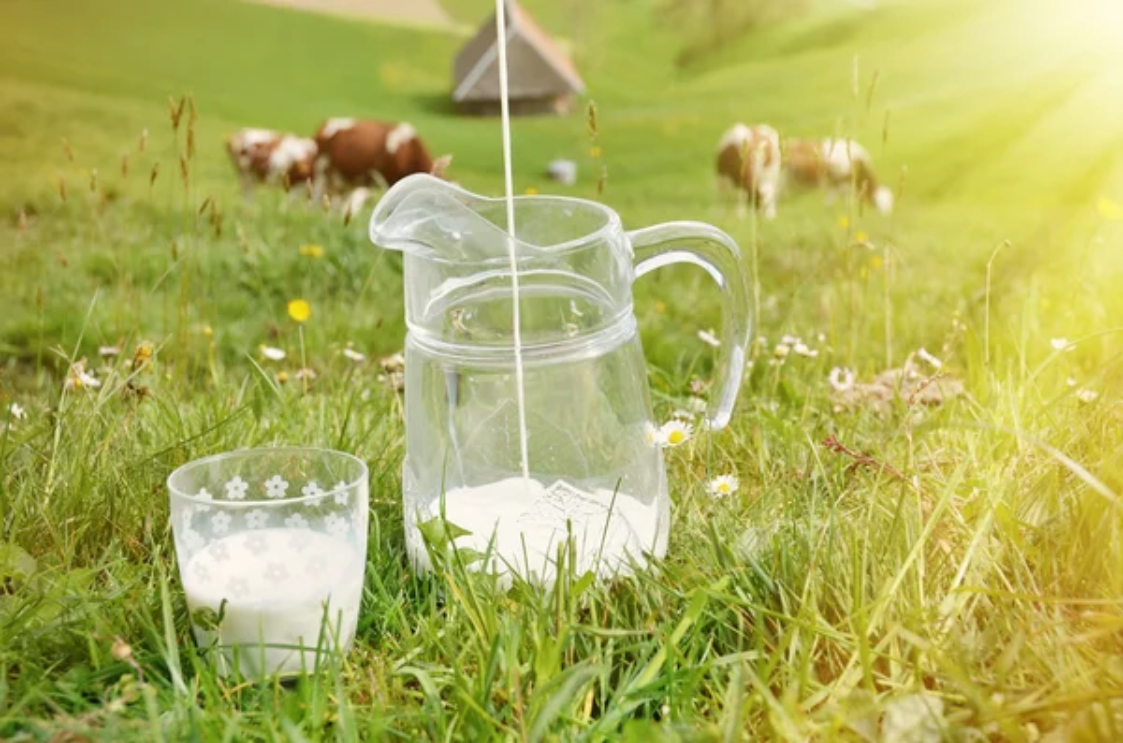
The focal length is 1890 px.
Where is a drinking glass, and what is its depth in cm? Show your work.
Location: (272, 554)
Edges: (270, 450), (272, 674)
Span in pixels = √((272 − 270)² + (674 − 450)²) = 224 px
True span ≈ 10.4 cm
Distance from the camera = focal length × true span / span in pixels = 1890 × 10.4 / 224 = 87.8 cm
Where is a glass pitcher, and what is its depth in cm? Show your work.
Location: (558, 365)
Edges: (521, 197), (554, 575)
Span in pixels = √((554 − 521)² + (575 − 197)²) = 379 px
True span ≈ 19.3 cm
Distance from the camera = focal length × true span / span in pixels = 1890 × 19.3 / 379 = 96.2 cm
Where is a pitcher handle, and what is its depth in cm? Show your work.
Location: (725, 276)
Edges: (680, 223), (729, 422)
Span in pixels = √((729 − 680)² + (422 − 223)²) = 205 px
True span ≈ 10.5 cm
Distance from the camera = focal length × true span / span in pixels = 1890 × 10.5 / 205 = 96.8 cm
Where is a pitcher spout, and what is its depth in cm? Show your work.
Location: (438, 221)
Edges: (375, 208), (526, 246)
Span in pixels = √((526 − 375)² + (246 − 208)²) = 156 px
True span ≈ 7.7 cm
Distance from the camera = focal length × true span / span in pixels = 1890 × 7.7 / 156 = 93.3 cm
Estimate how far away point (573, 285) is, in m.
0.959
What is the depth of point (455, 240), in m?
0.936
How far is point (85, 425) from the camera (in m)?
1.082
